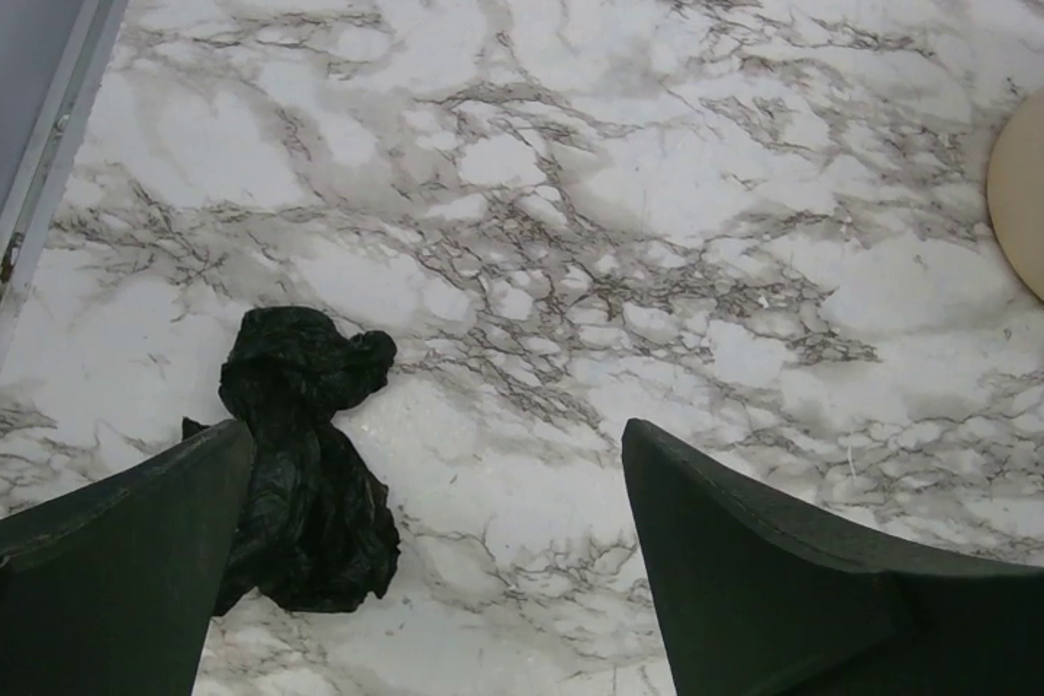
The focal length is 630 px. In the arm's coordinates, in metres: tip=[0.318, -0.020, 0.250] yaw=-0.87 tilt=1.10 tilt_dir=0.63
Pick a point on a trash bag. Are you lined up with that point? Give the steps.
Trash bag: at (316, 537)
Where the gripper would land, going straight down: (402, 475)
Offset right in the image ≈ -0.044 m
Offset up in the image ≈ -0.032 m
Image right, in the arm's axes = (cos(yaw), sin(yaw)) = (cos(-0.87), sin(-0.87)) = (0.645, -0.764)
Image up, in the arm's axes = (-sin(yaw), cos(yaw)) = (0.764, 0.645)
Move = offset right × image right + offset up × image up = -0.044 × (0.645, -0.764) + (-0.032) × (0.764, 0.645) = (-0.053, 0.013) m
Target = tip + move = (0.318, -0.020) + (-0.053, 0.013) = (0.265, -0.007) m
Length of the move = √((-0.053)² + 0.013²) = 0.055 m
Lined up (within 0.02 m)? 0.055 ≥ 0.02, so no
